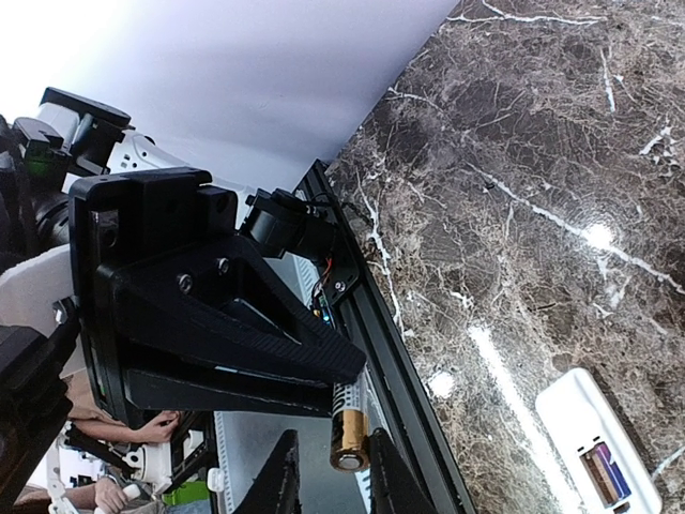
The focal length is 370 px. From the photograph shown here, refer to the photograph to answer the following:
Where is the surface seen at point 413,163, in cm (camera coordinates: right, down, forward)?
(10.7, -12.5, 46.4)

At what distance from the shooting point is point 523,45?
1.169ft

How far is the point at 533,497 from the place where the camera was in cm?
21.6

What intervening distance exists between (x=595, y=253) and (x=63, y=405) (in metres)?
0.34

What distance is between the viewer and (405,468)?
71 millimetres

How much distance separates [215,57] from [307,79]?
0.16 m

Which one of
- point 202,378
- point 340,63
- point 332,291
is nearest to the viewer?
point 202,378

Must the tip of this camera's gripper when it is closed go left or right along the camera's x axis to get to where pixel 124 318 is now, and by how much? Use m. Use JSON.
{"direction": "left", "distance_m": 0.065}

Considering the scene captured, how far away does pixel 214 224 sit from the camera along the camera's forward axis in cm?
14.1

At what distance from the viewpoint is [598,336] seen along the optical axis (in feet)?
0.73

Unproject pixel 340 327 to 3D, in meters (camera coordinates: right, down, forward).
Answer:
(0.011, 0.090, 0.475)

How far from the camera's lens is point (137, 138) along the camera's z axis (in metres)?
0.39

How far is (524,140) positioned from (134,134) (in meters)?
0.45

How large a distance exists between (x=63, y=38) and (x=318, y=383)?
0.64 metres

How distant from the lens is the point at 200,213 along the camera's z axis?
13.7 cm

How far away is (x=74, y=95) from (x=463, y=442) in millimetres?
566

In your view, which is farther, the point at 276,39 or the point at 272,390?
the point at 276,39

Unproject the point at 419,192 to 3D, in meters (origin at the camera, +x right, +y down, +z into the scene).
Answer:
(0.107, -0.081, 0.440)

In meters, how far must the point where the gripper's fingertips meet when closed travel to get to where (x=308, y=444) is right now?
0.40

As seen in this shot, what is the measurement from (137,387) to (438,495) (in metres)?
0.30

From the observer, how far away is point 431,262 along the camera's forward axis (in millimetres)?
388

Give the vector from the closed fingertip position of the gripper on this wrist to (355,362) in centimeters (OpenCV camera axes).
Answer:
(0.7, -1.9, 1.8)

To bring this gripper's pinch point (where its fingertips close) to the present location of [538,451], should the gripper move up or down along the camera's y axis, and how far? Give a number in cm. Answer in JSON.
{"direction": "down", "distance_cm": 10.0}

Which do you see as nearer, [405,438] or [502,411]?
[502,411]

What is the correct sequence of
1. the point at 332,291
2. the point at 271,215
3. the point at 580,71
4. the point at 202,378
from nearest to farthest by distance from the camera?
the point at 202,378, the point at 580,71, the point at 271,215, the point at 332,291

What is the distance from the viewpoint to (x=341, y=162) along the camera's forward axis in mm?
610

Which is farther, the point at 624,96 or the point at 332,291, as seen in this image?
the point at 332,291
